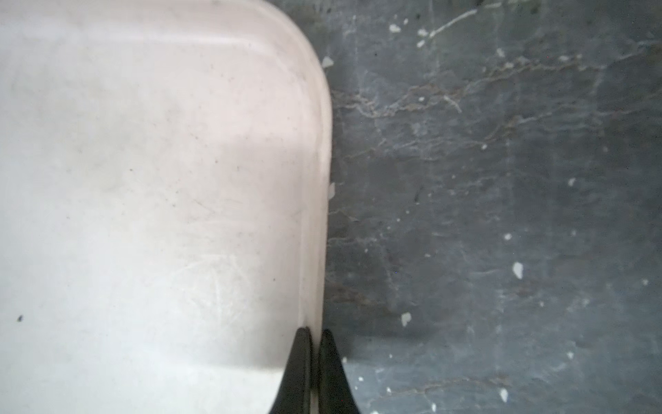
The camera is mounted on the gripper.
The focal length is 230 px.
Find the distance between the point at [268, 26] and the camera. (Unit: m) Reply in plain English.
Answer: Relative to the camera, the point at [268, 26] sits at a depth of 0.082 meters.
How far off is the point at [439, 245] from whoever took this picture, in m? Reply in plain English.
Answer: Relative to the camera, the point at [439, 245] sits at a depth of 0.094 meters.
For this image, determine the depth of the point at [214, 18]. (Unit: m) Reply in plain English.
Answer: The camera sees the point at [214, 18] at a depth of 0.081 meters.
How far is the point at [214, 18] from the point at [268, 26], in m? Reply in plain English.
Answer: Between the point at [214, 18] and the point at [268, 26], the distance is 0.019 meters.
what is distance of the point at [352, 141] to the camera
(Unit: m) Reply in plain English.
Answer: The estimated depth of the point at [352, 141] from the camera is 0.089 meters.
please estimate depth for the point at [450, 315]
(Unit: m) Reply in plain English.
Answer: The distance between the camera and the point at [450, 315] comes out to 0.098 meters.
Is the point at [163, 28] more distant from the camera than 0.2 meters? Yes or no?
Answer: No.
